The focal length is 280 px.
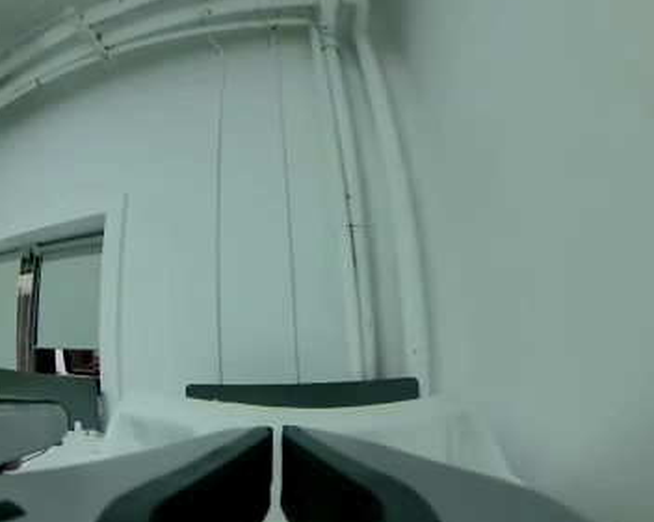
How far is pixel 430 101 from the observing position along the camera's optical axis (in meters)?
1.221

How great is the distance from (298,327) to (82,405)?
3.197 ft

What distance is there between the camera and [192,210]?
1.114 metres

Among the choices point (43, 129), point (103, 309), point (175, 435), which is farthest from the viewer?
point (43, 129)

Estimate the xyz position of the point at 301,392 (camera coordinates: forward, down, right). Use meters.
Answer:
(0.837, 0.423, -0.073)

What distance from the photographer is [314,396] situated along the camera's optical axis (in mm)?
829

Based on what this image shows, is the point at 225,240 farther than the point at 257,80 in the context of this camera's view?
No

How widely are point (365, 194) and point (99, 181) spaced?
130.0cm

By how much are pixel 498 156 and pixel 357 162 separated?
534 millimetres

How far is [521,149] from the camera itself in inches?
28.51

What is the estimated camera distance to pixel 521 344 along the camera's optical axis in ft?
2.451

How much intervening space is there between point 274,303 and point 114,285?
0.717 m

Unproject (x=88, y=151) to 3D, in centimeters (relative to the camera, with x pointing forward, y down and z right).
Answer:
(117.5, -64.9, -127.5)

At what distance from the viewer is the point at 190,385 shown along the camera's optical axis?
32.97 inches

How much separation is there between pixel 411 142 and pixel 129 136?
1392 millimetres

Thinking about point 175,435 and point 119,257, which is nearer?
point 175,435

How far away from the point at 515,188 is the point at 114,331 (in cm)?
154.4

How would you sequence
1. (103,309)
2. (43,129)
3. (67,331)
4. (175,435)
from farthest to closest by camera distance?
(43,129) > (67,331) > (103,309) > (175,435)

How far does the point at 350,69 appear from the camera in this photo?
4.390 ft

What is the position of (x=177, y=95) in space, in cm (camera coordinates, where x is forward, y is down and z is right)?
(126.3, -90.3, -75.6)

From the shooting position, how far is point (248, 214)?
112.0 centimetres

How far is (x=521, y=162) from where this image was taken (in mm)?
734

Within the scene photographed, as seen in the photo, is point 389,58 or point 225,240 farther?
point 389,58
